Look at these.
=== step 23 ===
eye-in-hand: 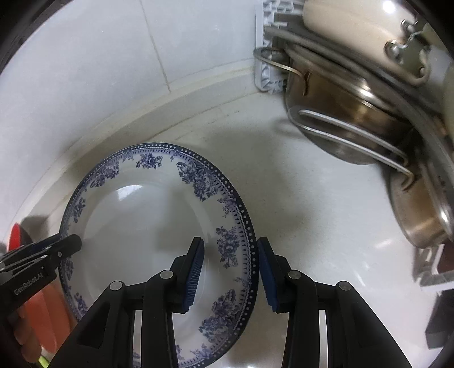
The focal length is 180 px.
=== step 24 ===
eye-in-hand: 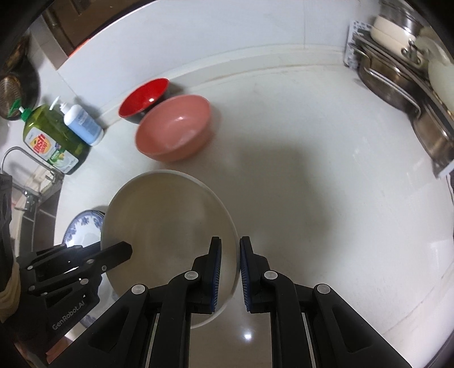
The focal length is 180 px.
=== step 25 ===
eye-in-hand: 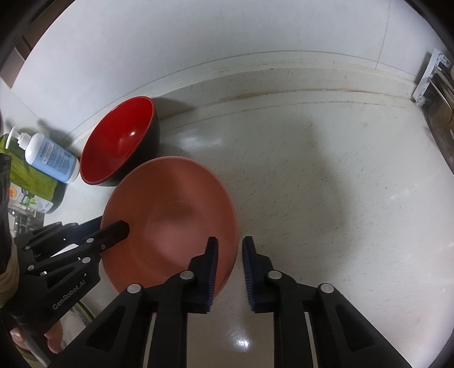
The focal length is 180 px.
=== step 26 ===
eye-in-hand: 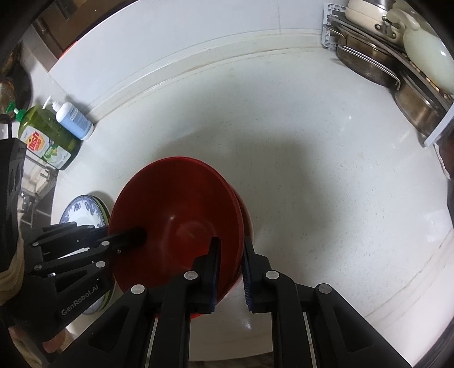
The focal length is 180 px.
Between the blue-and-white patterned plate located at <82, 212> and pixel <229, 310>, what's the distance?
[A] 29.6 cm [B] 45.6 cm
A
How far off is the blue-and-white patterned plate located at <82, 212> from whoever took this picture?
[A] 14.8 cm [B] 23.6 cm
B
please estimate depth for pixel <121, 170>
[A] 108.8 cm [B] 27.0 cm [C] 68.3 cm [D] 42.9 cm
B
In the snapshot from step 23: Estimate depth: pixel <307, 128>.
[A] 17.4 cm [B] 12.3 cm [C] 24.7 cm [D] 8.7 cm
B
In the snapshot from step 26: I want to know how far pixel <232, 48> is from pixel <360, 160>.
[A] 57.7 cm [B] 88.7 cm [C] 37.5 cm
C
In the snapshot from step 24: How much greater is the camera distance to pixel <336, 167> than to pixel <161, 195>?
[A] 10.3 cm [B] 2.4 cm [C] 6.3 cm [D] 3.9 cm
C
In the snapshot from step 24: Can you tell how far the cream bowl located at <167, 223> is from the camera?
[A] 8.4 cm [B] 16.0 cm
B
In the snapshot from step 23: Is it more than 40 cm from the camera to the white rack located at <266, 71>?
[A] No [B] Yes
A
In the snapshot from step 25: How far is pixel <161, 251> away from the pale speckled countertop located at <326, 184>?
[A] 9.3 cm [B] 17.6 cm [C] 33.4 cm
B
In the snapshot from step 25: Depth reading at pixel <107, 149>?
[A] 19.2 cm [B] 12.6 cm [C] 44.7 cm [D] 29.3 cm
A
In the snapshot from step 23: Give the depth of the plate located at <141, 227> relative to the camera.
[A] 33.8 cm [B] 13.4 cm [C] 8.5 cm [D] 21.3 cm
B
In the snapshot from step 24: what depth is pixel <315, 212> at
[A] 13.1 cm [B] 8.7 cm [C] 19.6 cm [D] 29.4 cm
C
